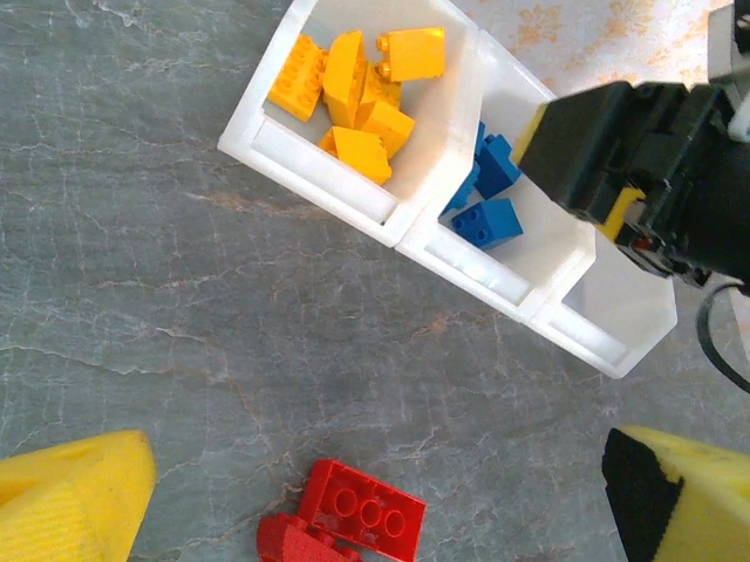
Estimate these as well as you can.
fingertips to the red lego at (x=347, y=504) under 0.4 m? Write 1 for yes and 0 for no.
=> 1
need to line up on the yellow brick at (x=413, y=52), how much each way
=> right 0.025 m, up 0.077 m
Along the approach axis only, how far from the fingertips to the yellow brick at (x=413, y=52)?
=> 0.285 m
